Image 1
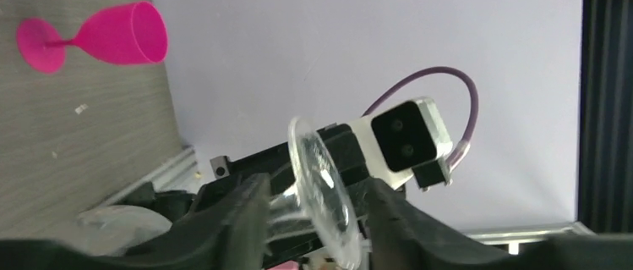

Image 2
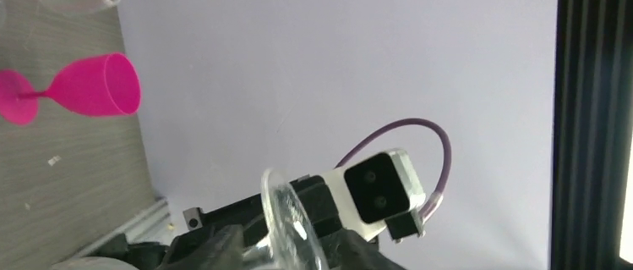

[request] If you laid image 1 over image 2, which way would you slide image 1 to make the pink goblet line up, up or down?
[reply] down
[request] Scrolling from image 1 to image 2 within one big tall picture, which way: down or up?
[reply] up
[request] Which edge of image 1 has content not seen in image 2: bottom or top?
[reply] bottom
